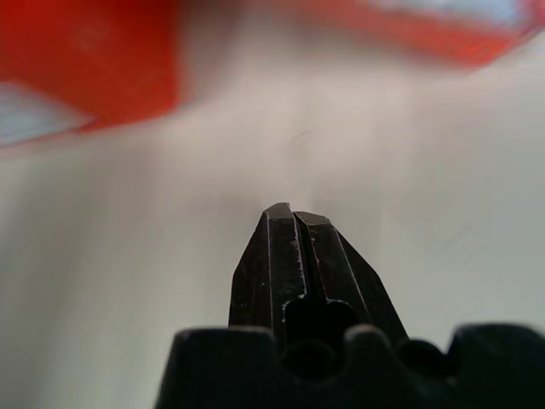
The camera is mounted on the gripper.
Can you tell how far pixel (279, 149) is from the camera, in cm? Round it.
13 centimetres.

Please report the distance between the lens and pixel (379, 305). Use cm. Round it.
Approximately 6 centimetres.

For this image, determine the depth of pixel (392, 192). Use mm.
The depth is 120 millimetres.

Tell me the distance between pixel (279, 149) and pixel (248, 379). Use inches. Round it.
The distance is about 4 inches.

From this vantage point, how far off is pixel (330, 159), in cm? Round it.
Depth: 13 centimetres.

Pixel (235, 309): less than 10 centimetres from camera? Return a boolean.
True

